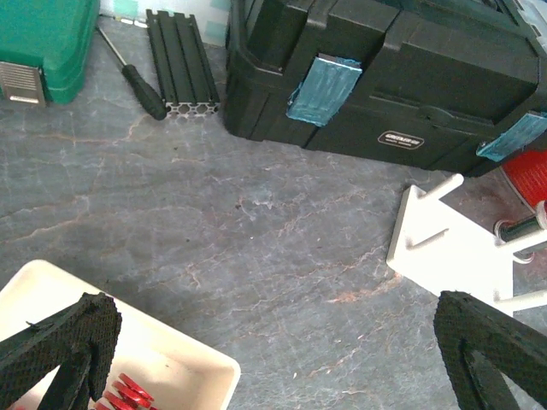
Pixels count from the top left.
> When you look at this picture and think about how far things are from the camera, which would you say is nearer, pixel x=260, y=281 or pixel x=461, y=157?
pixel x=260, y=281
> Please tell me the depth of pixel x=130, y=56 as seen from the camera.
39.7 centimetres
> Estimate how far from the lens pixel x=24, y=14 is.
30.9 centimetres
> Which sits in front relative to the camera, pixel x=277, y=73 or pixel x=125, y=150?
pixel x=277, y=73
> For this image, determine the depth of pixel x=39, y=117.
32.3 centimetres
